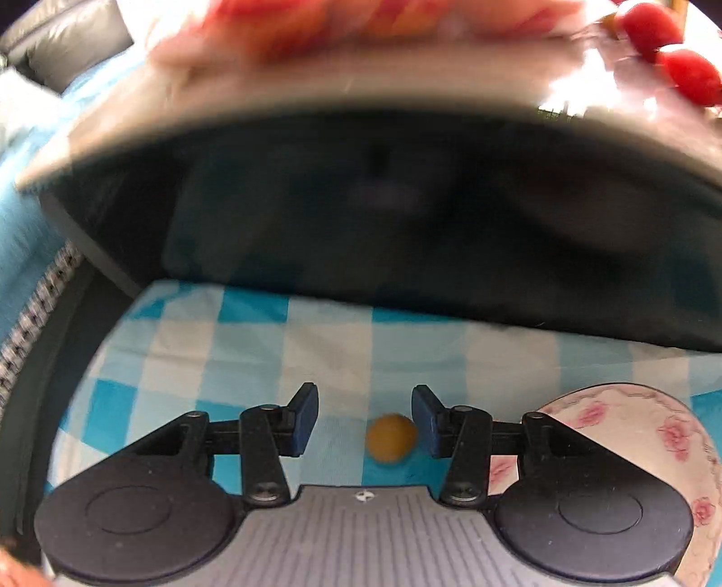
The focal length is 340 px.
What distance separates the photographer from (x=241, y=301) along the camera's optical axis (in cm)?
22.1

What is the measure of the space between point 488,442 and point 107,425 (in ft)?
0.826

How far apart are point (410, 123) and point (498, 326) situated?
0.135 m

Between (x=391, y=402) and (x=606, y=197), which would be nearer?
(x=606, y=197)

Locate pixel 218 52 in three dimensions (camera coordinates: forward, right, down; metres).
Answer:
(0.083, -0.051, -0.092)

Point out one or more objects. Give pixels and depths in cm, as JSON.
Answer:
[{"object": "plate", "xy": [631, 406], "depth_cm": 12.6}, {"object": "yellow fruit", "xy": [391, 438], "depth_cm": 16.7}]

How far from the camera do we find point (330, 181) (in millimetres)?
112

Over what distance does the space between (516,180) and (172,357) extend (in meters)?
0.228

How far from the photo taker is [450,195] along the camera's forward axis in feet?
0.346

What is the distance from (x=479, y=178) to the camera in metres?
0.095

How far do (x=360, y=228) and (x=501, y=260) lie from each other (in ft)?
0.198

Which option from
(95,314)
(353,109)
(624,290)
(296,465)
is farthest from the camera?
(95,314)

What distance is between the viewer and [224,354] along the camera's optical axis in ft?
0.671

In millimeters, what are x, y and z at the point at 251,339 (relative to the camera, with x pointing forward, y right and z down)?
(207, -73, 17)

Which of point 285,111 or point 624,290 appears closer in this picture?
point 285,111

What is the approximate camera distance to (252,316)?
215mm

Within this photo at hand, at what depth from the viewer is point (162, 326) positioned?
0.724 feet

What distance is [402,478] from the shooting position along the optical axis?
15.8 cm
